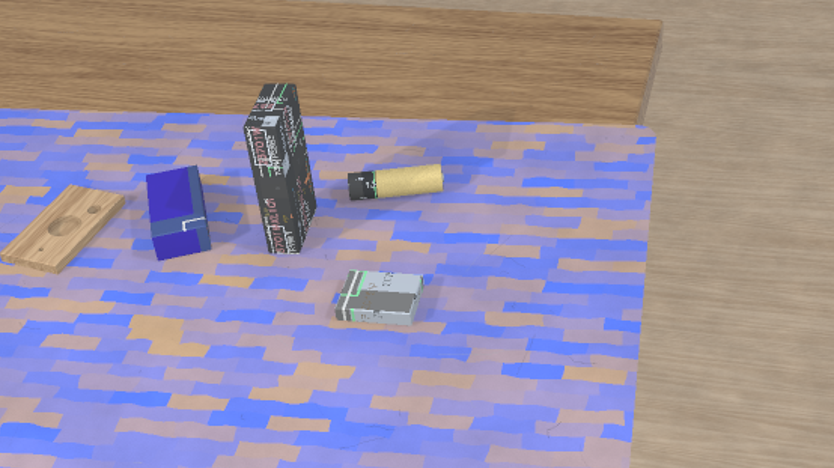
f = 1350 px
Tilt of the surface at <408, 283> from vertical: 89 degrees
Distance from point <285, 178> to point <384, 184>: 10 cm
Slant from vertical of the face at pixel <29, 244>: 90 degrees
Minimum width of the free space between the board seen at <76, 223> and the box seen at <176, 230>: 2 cm
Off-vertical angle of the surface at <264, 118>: 90 degrees
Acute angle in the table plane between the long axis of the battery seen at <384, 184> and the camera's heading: 88 degrees
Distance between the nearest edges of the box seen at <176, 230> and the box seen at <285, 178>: 4 cm
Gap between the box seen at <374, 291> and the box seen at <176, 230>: 11 cm
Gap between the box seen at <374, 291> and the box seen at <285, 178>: 5 cm
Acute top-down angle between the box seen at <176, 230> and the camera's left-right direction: 78 degrees
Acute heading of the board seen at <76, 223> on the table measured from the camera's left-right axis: 66 degrees
